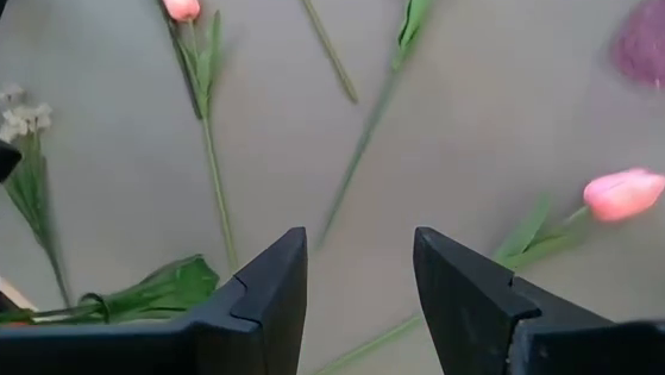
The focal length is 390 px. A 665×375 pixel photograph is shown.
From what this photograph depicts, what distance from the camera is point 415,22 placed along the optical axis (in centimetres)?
34.1

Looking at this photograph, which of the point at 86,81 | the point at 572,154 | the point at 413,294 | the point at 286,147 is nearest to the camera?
the point at 572,154

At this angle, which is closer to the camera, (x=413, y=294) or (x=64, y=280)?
(x=413, y=294)

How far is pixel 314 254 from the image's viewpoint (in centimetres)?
38.4

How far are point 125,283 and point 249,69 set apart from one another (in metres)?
0.29

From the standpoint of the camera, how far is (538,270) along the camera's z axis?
319mm

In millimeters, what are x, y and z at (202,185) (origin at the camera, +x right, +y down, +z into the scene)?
(-144, -3, 428)

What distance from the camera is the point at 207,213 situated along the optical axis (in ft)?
1.40

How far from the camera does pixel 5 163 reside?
290 mm

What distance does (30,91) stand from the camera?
20.38 inches

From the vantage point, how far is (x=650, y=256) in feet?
0.96

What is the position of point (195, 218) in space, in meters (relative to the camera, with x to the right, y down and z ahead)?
(-0.153, 0.034, 0.430)

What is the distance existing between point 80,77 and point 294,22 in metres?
0.30

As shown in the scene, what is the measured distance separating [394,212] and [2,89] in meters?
0.57

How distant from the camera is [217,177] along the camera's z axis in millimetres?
421

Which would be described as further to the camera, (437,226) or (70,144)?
(70,144)

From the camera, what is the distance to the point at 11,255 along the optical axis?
0.53 metres

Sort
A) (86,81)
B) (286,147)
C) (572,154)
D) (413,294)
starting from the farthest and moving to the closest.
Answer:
(86,81)
(286,147)
(413,294)
(572,154)

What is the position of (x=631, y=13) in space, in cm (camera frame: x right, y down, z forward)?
(23.9, -13.9, 30.3)

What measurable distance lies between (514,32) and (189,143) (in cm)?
34.7

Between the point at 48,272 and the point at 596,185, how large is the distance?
624 millimetres

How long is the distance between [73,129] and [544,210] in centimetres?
54.8

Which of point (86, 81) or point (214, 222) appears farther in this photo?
point (86, 81)
